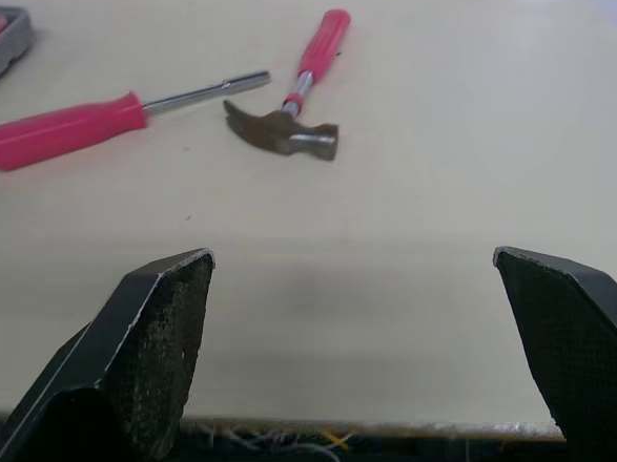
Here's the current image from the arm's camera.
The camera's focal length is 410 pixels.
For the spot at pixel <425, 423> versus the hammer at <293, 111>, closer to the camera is the spot at pixel <425, 423>.
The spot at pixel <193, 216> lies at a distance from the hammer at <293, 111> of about 9.4 cm.
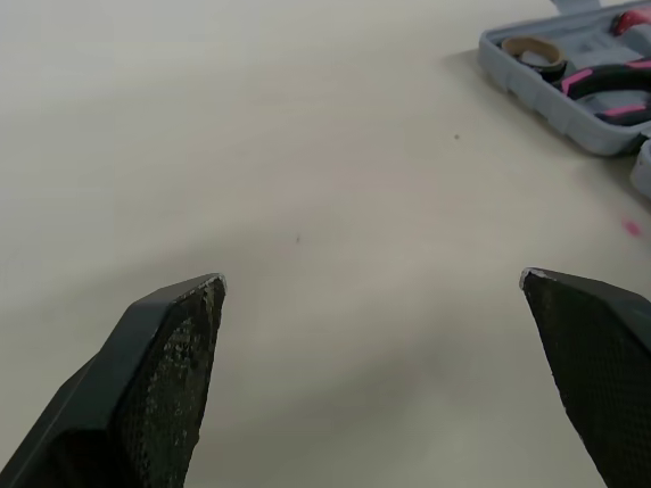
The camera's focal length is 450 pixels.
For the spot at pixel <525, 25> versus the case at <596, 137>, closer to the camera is the case at <596, 137>.
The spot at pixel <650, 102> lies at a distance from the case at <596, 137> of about 5.1 cm.
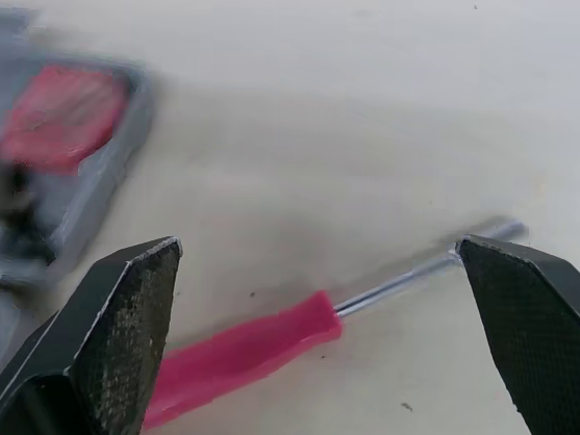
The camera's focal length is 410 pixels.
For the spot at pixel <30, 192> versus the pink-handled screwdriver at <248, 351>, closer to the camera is the pink-handled screwdriver at <248, 351>.
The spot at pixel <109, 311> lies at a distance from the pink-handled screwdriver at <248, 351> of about 8.7 cm.
